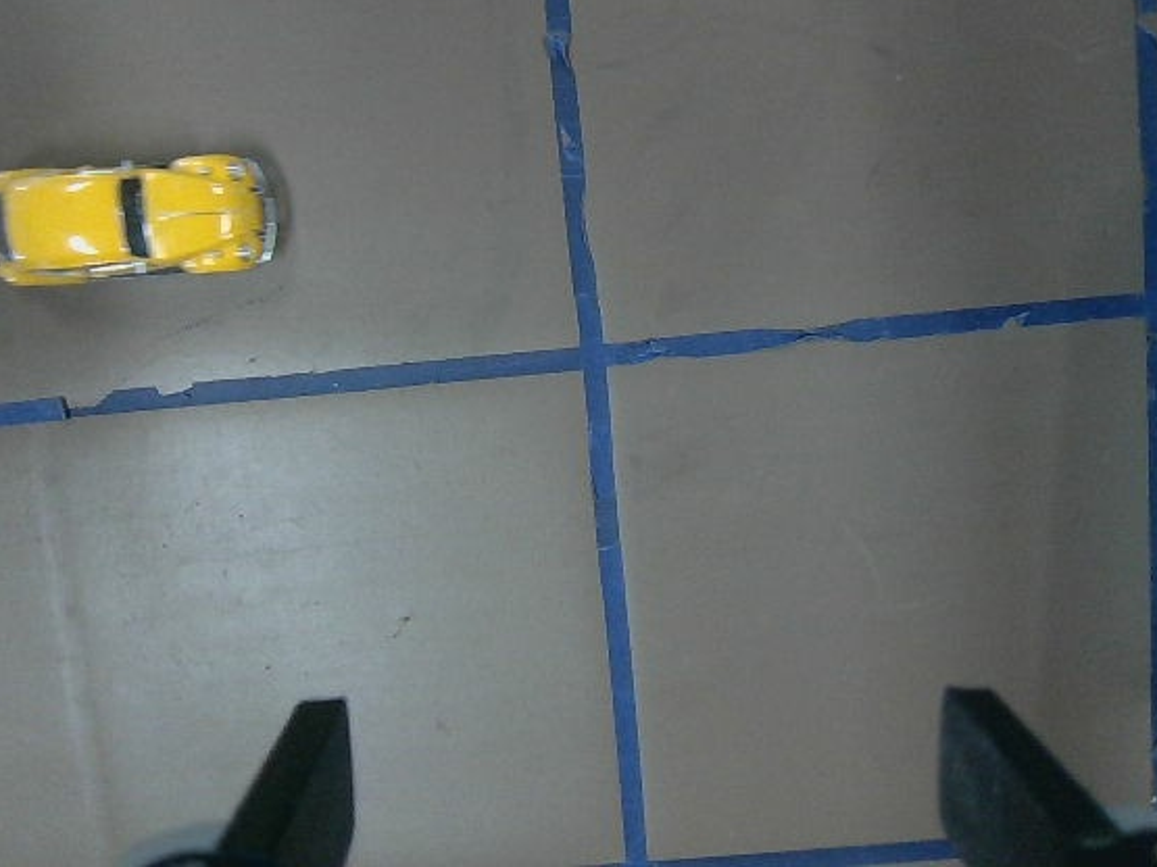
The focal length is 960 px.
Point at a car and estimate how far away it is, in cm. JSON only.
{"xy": [199, 211], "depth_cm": 38.6}
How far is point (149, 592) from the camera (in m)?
0.433
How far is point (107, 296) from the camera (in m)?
0.418
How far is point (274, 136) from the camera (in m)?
0.407
